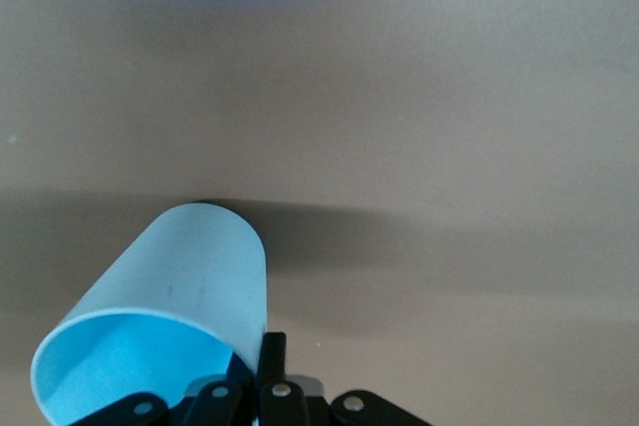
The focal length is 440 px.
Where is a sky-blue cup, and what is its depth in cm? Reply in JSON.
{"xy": [109, 353], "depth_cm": 18.1}
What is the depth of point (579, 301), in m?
0.217
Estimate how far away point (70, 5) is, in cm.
16.8
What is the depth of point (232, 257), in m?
0.172
